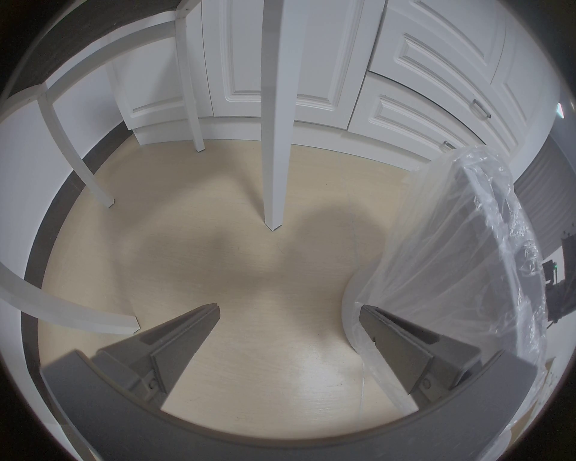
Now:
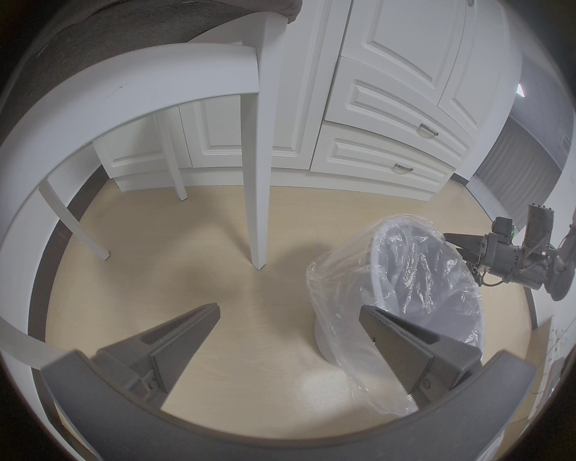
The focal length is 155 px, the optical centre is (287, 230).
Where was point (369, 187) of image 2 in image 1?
[412, 165]
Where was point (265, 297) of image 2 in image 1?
[274, 265]
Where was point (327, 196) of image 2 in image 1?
[364, 165]
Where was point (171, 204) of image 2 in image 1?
[186, 155]
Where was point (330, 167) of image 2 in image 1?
[371, 129]
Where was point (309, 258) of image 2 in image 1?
[338, 226]
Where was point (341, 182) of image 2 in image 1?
[382, 152]
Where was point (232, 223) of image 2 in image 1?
[250, 176]
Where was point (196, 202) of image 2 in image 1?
[213, 153]
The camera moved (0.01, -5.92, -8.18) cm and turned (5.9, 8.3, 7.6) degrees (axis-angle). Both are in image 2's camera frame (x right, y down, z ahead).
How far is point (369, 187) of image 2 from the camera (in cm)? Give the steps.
Match in image 1: (412, 165)
Lens distortion: too large to triangulate
Depth ≈ 62.3 cm
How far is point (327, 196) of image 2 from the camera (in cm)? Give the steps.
Match in image 1: (364, 165)
Lens distortion: too large to triangulate
Depth ≈ 58.7 cm
